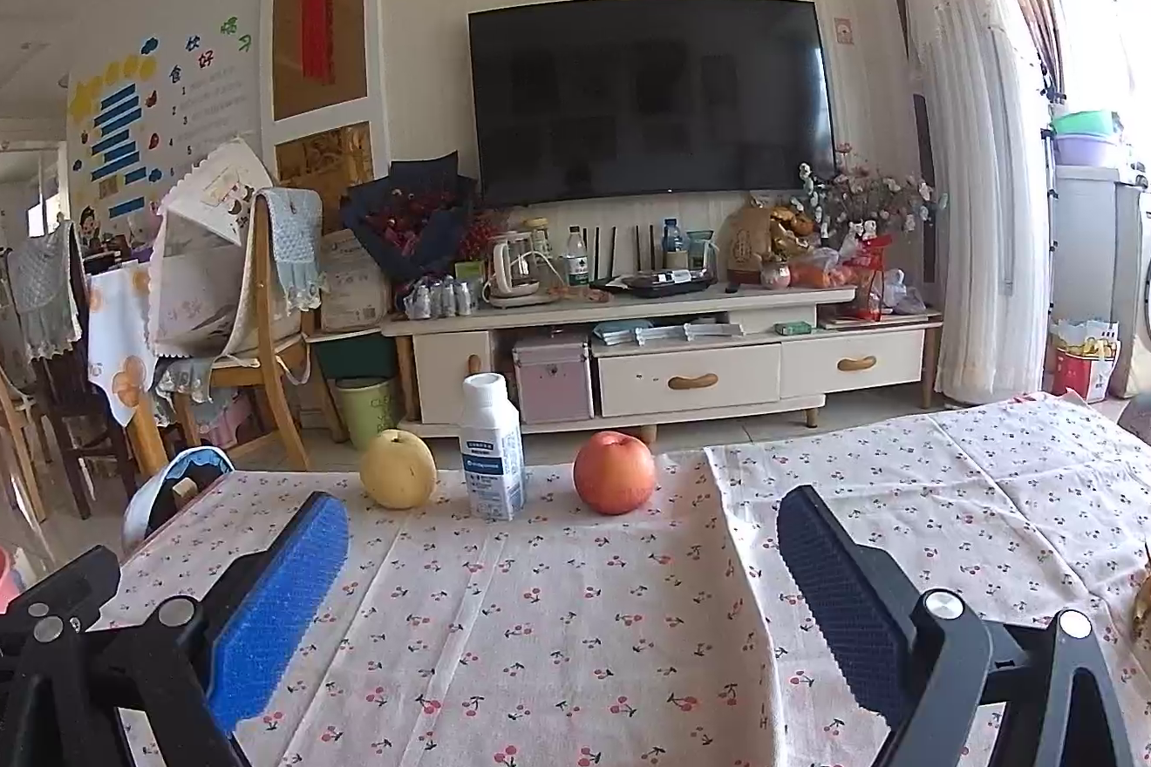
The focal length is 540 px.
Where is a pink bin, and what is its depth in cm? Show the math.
Position in the image: (551, 369)
Endpoints: (549, 334), (559, 421)
Span in pixels = √((559 - 549)² + (421 - 334)²) = 88 px
Physical span ≈ 25.7 cm
Depth = focal length · physical span / span in pixels = 540 · 25.7 / 88 = 157.7 cm
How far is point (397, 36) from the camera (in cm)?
165.1
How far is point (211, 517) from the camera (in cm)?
50.0
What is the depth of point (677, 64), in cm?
158.8
